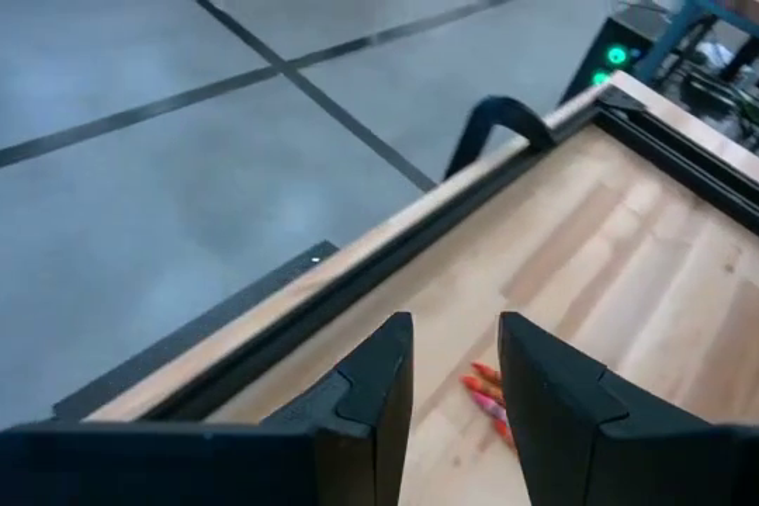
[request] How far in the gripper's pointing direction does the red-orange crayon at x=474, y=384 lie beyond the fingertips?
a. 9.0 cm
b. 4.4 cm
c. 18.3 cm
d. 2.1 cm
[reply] c.
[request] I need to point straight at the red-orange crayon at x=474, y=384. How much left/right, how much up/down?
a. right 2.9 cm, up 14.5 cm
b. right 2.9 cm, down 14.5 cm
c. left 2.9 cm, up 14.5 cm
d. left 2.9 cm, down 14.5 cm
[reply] b.
